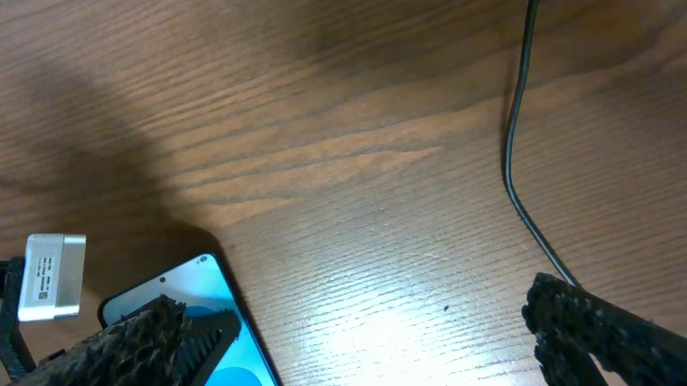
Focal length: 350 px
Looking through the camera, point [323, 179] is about 10 inches away.
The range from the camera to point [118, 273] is 10 inches.
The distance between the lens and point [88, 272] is 11 inches.
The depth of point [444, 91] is 9 inches.
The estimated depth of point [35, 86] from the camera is 10 inches.
